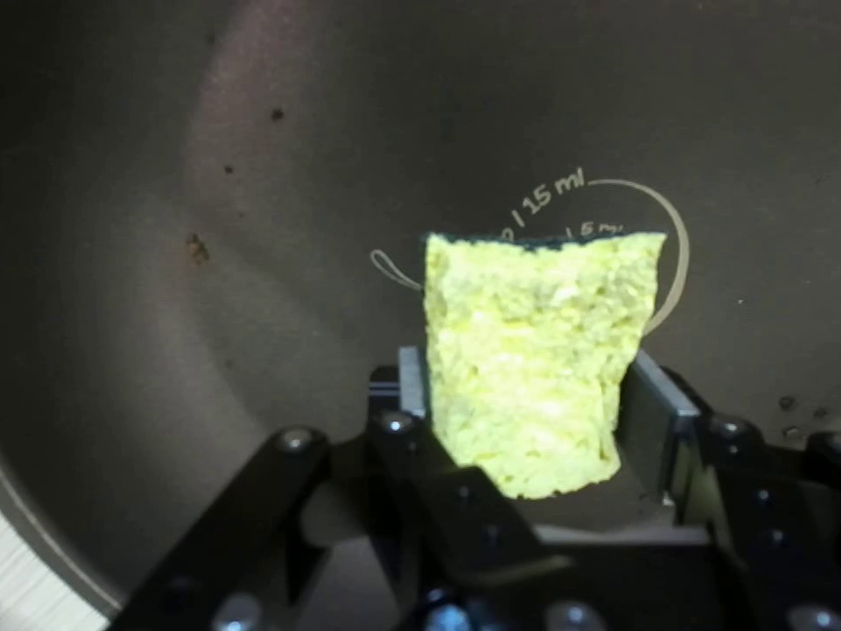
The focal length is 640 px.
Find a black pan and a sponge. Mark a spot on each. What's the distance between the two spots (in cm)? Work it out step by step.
Black pan: at (89, 289), depth ≈ 17.6 cm
Sponge: at (537, 333), depth ≈ 14.2 cm
Offset across the image ≈ 11.5 cm
Depth offset = 17.6 − 14.2 = 3.4 cm
Total distance = √(offset across the image² + depth offset²) = √(11.5² + 3.4²) = 12.0 cm
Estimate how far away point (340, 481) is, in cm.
11.6
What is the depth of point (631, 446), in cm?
15.2
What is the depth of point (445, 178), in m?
0.175
